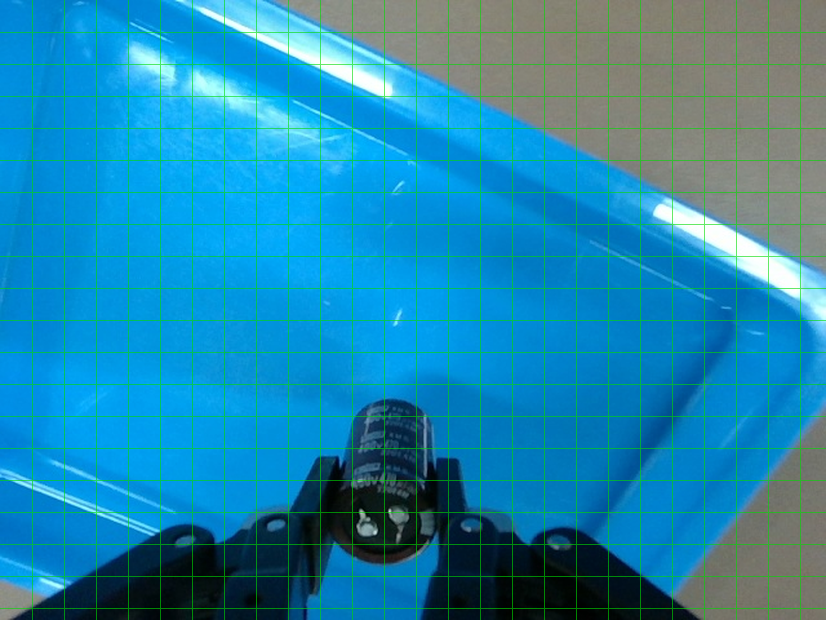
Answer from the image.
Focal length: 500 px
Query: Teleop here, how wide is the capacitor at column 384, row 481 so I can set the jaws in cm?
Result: 3 centimetres
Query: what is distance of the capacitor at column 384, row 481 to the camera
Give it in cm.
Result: 13 centimetres
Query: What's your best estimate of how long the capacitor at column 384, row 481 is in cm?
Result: 5 centimetres
